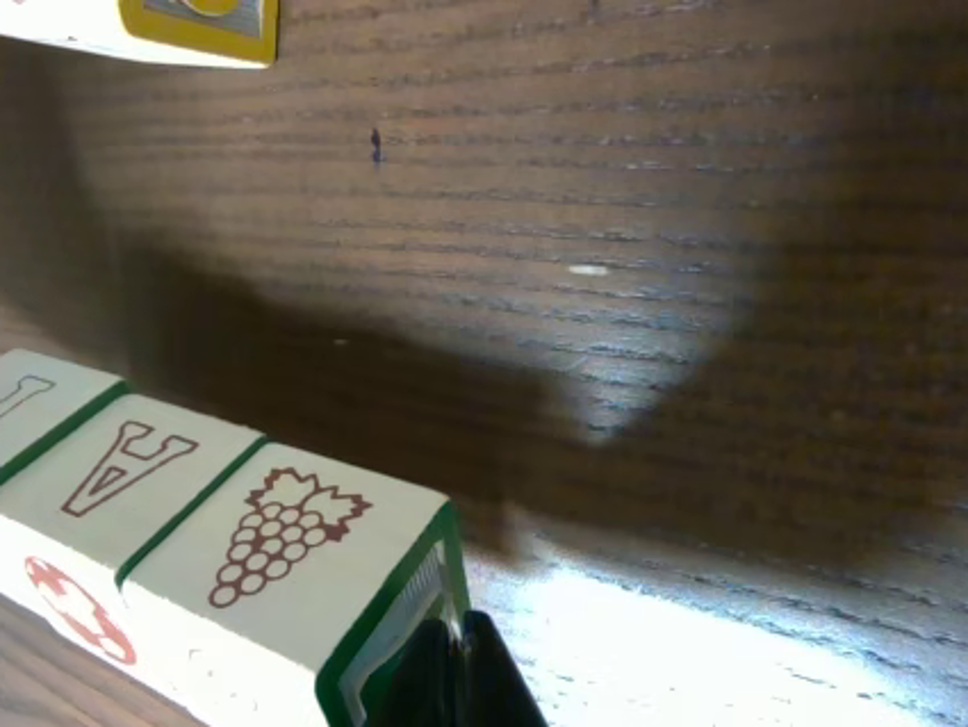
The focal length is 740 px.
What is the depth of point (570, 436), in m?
0.106
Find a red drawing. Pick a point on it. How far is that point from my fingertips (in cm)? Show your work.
Where the fingertips would meet: at (433, 678), depth: about 9.5 cm
Red drawing: at (301, 513), depth: about 9.3 cm
Forward = object depth - fingertip depth = 9.3 - 9.5 = -0.2 cm
Right of the fingertips: about -1.6 cm
Down from the fingertips: about -2.1 cm
Total distance = sqrt(forward^2 + right^2 + down^2) = sqrt((-0.2)^2 + (-1.6)^2 + (-2.1)^2) = 2.6 cm
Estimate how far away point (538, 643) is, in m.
0.117
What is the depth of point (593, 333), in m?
0.101
